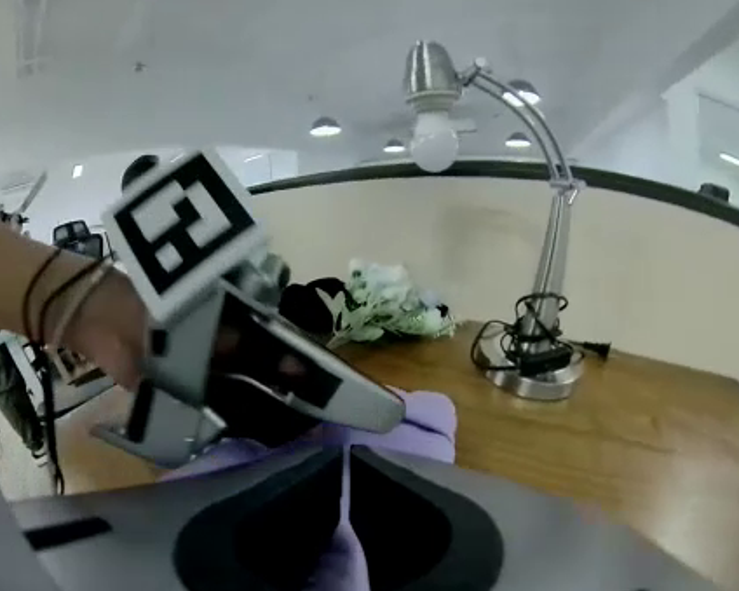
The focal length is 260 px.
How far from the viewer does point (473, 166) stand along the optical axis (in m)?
0.422

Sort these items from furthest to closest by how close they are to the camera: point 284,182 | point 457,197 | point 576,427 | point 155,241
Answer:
point 284,182
point 457,197
point 576,427
point 155,241

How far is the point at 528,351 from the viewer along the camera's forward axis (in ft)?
1.022

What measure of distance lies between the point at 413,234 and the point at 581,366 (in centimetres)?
34.5

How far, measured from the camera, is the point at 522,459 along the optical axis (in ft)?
0.686

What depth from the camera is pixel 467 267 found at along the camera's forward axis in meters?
0.456

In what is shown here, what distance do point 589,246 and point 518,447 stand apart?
0.325 m

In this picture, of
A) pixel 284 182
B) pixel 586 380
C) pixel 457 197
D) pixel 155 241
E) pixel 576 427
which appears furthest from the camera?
pixel 284 182

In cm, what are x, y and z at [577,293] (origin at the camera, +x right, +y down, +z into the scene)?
(34.2, -0.8, 37.5)

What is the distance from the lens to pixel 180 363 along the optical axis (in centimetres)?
8.9

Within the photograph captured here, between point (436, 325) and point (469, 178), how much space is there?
0.818ft

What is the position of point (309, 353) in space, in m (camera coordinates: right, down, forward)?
(-0.029, 0.028, 0.122)

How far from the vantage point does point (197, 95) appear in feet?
9.226

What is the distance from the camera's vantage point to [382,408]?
14.0 cm

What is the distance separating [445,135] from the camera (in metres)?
0.243

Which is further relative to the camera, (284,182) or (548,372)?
(284,182)

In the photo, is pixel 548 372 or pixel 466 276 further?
pixel 466 276

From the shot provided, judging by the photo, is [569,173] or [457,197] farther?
[457,197]

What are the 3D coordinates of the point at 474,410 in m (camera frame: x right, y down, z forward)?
(0.123, 0.130, 0.275)

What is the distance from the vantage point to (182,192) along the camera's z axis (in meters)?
0.092

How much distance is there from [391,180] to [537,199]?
25.4cm

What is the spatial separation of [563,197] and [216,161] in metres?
0.329

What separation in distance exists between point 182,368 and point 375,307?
0.321 metres
